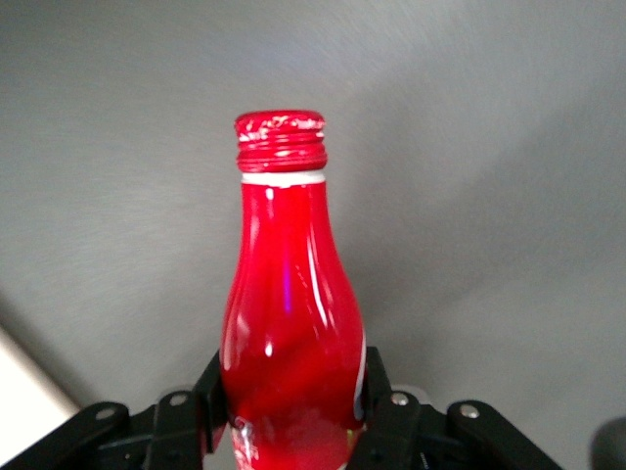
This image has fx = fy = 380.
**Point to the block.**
not in the image

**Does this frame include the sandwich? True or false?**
false

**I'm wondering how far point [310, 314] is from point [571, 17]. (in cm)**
17.2

